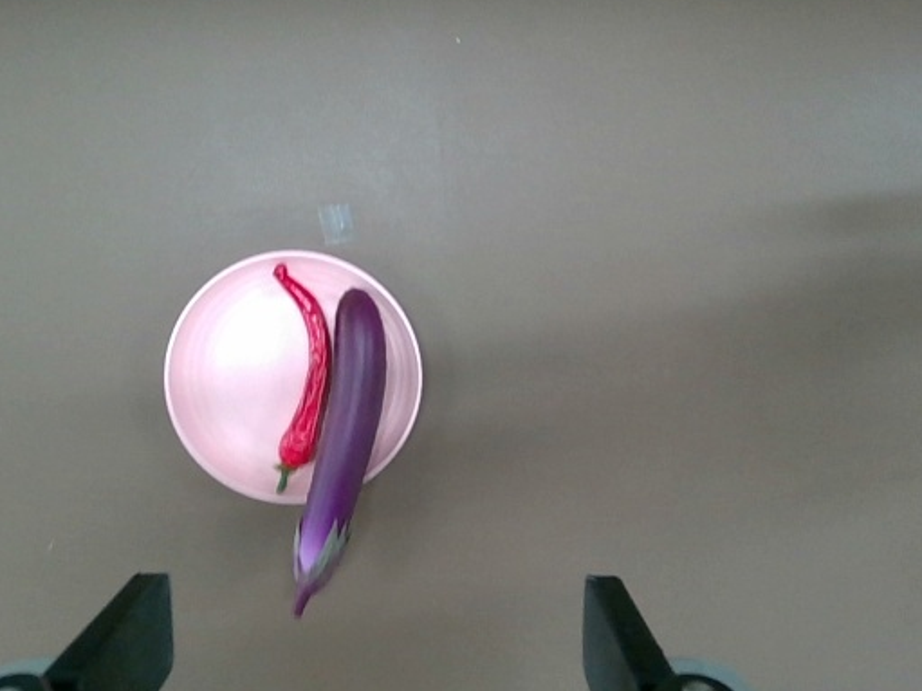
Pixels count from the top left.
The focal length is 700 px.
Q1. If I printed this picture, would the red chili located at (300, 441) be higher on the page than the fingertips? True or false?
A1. true

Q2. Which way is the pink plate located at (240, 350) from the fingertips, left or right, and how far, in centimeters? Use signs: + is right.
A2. -13.6

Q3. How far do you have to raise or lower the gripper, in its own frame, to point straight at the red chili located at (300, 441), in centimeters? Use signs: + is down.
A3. 6.0

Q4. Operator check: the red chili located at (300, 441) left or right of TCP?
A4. left

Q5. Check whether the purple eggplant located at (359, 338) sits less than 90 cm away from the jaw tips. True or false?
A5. true

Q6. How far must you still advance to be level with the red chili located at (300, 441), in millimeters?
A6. 377

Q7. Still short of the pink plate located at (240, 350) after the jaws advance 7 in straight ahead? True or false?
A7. true

